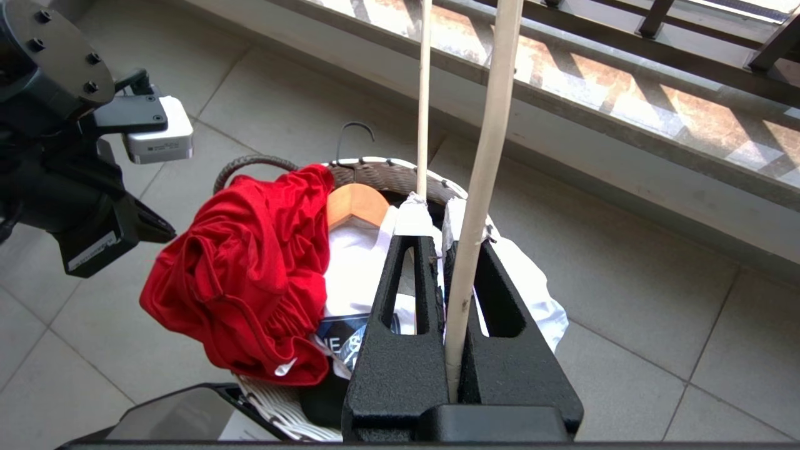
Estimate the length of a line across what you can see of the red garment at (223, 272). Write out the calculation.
Physical size: about 18.0 cm
Edge pixels: (152, 270), (322, 275)
Apparent size = sqrt((322 - 152)^2 + (275 - 270)^2) = 170 px
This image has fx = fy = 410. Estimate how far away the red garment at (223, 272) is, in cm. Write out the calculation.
Depth = focal length * physical size / apparent size = 410 * 18.0 / 170 = 43.4 cm
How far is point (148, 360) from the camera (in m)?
0.854
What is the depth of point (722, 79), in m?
0.481
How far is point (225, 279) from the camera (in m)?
0.396
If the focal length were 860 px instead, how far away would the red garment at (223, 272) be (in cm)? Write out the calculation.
Depth = focal length * physical size / apparent size = 860 * 18.0 / 170 = 91.1 cm
